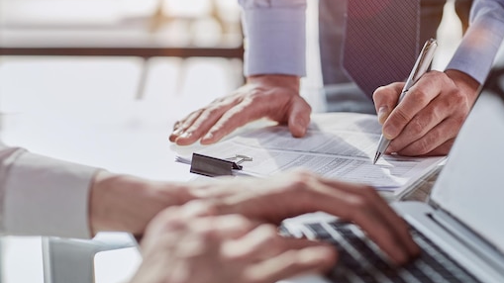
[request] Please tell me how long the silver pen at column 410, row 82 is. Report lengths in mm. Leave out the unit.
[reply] 133
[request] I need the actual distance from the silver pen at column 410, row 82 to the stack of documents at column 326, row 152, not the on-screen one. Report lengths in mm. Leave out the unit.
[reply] 108
